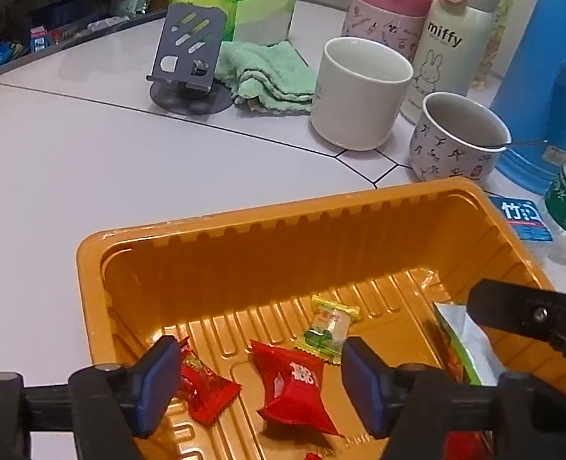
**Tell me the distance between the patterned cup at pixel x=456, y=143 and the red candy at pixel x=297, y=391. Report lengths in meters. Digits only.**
0.243

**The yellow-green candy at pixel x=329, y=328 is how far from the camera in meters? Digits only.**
0.290

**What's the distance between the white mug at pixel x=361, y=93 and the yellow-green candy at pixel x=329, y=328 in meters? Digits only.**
0.205

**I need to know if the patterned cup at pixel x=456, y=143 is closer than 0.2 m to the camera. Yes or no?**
No

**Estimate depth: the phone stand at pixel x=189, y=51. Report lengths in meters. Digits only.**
0.412

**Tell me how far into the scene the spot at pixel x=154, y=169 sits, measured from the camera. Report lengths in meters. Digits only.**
0.384

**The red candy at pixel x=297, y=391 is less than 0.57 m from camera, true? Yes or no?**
Yes

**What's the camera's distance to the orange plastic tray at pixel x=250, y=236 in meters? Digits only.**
0.271

